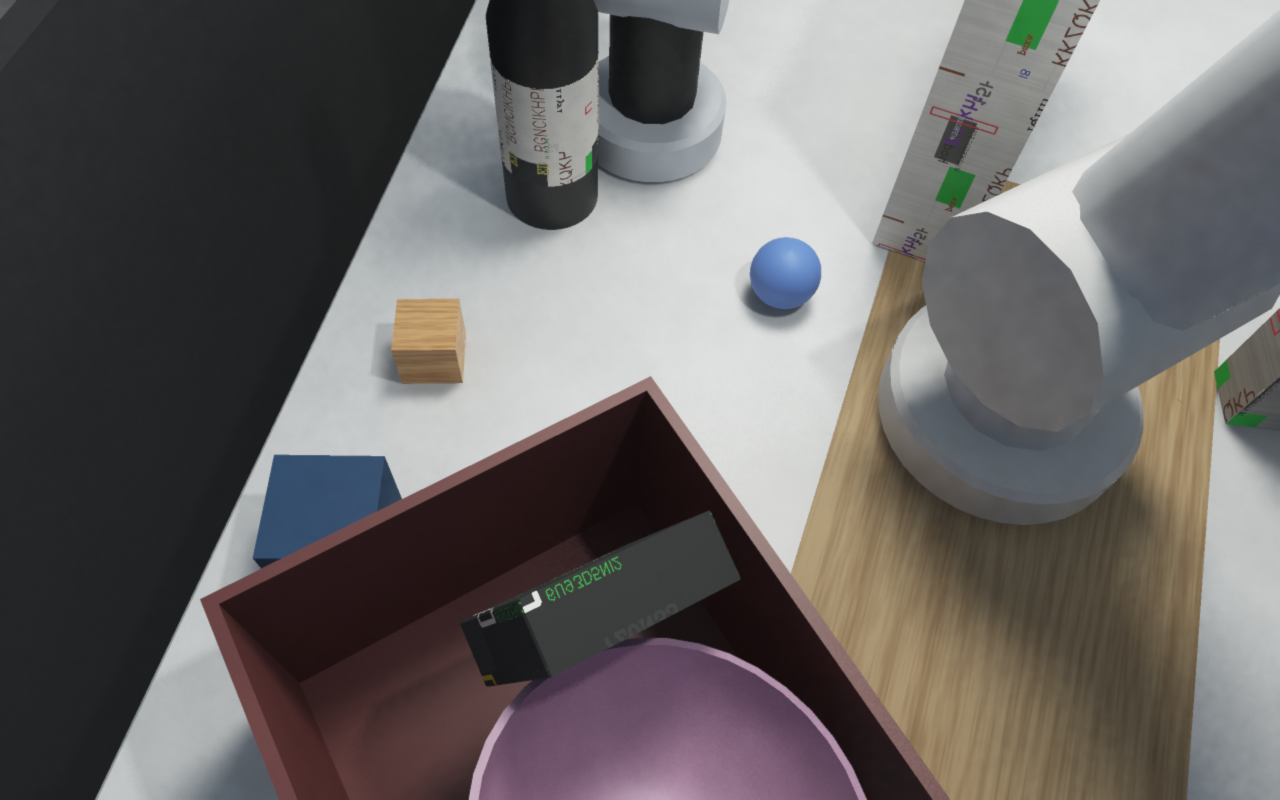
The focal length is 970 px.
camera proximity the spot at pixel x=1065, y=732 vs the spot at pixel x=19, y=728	spot at pixel x=1065, y=732
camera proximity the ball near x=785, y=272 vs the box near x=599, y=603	box
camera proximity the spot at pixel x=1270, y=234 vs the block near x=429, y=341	spot at pixel x=1270, y=234
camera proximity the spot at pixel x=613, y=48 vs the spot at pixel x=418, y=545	spot at pixel x=418, y=545
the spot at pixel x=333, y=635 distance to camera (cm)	44.5
